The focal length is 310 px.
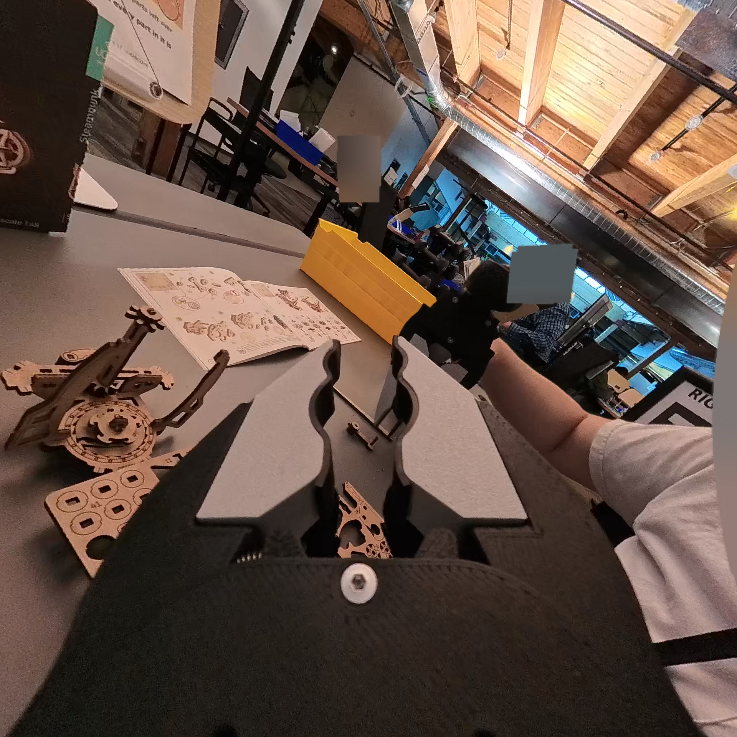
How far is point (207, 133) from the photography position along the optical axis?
415.3 cm

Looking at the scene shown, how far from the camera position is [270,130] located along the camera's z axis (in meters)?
2.185

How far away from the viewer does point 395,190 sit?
5.031 feet

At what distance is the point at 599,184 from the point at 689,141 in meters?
1.373

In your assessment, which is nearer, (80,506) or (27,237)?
(80,506)

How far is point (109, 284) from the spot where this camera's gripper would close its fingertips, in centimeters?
26.1

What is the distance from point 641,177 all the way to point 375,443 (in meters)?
6.371

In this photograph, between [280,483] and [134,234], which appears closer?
[280,483]

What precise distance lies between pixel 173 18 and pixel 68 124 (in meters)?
0.182

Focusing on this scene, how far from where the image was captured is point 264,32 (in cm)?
398.7

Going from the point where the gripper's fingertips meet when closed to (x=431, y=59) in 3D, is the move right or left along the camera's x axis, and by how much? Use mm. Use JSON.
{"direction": "right", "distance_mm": 903}

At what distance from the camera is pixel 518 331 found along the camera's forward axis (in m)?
2.058

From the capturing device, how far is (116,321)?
245 millimetres

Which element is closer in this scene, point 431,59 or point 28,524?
point 28,524

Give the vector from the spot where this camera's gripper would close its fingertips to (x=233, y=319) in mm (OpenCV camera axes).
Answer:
(-143, -38, 176)

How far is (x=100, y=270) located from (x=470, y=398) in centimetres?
34.1

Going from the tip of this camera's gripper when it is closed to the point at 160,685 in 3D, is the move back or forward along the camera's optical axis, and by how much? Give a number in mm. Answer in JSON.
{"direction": "back", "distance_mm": 112}

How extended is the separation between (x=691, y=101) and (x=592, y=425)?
15.632 ft

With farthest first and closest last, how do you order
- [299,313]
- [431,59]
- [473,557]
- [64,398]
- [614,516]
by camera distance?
[431,59] → [614,516] → [299,313] → [64,398] → [473,557]

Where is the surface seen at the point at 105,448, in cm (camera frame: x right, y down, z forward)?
(-13.7, 4.2, 16.1)

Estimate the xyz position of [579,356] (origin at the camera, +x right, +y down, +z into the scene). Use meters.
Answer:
(1.455, -0.086, 2.133)

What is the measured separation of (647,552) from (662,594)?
4.1cm

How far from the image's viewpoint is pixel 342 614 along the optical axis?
0.154ft

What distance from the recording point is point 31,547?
13.0 centimetres

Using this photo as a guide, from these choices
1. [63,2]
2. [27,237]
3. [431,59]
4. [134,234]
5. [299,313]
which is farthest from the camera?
[431,59]

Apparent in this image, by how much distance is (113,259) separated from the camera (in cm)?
29.8

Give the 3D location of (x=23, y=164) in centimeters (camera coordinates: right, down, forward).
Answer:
(-25.5, -15.1, 22.9)
